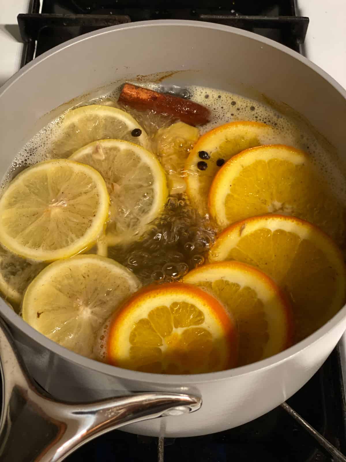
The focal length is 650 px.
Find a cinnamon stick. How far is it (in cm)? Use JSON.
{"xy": [164, 105], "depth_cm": 42.6}
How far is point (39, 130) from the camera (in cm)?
41.1
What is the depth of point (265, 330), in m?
0.344
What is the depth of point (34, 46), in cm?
45.1
